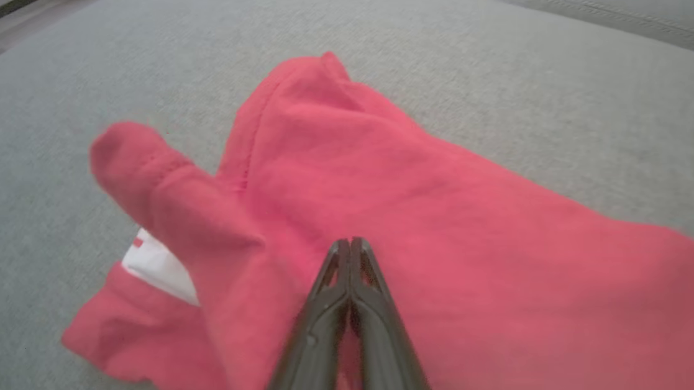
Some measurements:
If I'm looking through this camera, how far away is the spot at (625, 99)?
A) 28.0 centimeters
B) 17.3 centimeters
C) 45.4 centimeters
B
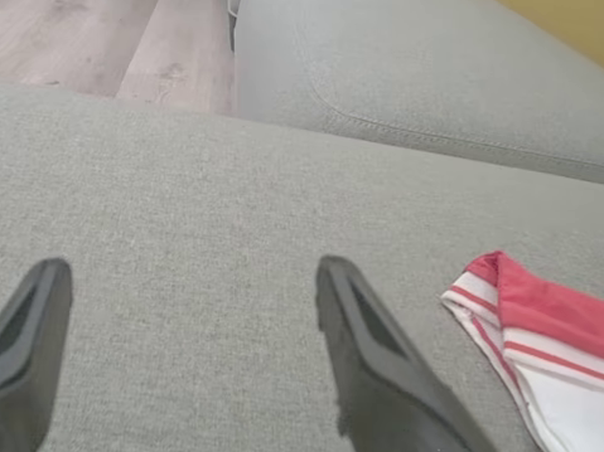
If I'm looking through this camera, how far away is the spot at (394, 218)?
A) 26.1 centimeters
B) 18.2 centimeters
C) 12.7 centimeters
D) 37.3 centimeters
D
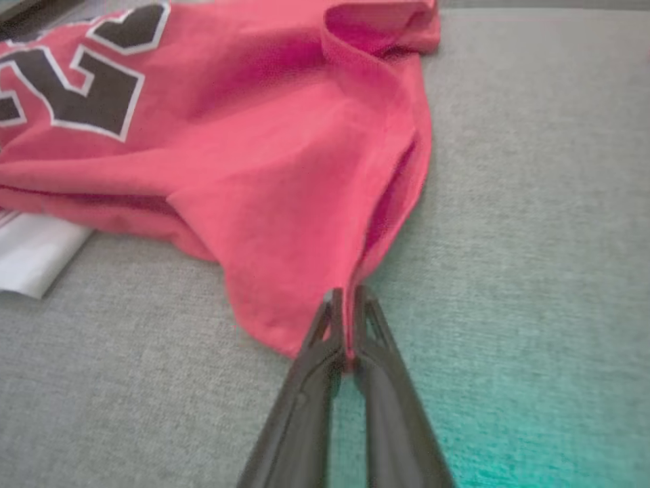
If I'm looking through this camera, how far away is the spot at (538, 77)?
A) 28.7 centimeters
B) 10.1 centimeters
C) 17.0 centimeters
C
